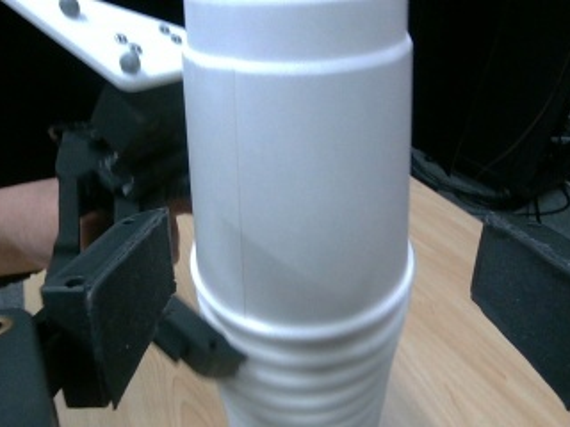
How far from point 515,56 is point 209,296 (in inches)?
57.57

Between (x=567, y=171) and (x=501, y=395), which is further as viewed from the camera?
(x=567, y=171)

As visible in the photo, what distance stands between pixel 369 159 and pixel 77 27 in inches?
4.61

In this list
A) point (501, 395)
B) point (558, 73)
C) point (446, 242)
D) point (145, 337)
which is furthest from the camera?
point (558, 73)

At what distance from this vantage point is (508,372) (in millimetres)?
381

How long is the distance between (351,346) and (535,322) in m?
0.07

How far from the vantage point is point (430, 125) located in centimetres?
160.0

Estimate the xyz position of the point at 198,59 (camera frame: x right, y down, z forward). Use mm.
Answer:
(-23, -41, 103)

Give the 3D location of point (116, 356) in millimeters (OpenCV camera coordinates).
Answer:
(-29, 25, 67)

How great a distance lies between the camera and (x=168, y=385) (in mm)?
368

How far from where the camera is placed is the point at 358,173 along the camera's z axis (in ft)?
0.35

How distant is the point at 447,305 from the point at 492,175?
1.27 m

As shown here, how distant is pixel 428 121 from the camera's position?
159.6 cm

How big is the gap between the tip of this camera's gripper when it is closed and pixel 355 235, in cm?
1.2

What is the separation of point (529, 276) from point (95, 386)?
81mm

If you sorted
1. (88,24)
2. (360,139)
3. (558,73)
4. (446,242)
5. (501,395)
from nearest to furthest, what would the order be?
1. (360,139)
2. (88,24)
3. (501,395)
4. (446,242)
5. (558,73)

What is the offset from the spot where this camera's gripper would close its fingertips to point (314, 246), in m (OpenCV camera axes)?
(0.000, 0.003, 0.000)

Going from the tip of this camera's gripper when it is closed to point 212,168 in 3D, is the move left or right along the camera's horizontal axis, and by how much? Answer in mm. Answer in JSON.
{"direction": "left", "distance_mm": 30}

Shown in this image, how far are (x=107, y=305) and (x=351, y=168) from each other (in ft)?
0.23

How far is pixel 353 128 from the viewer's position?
10.1 cm

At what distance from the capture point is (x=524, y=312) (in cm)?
7.7

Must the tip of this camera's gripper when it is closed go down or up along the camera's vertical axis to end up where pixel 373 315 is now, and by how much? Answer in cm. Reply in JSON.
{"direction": "down", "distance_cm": 2.8}

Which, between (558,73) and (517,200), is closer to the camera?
(558,73)

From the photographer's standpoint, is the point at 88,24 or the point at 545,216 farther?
the point at 545,216

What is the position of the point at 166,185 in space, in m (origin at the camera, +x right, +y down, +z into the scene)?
(-0.057, -0.013, 0.187)

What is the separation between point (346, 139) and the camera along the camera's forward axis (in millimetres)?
102

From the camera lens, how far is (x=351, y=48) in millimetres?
94
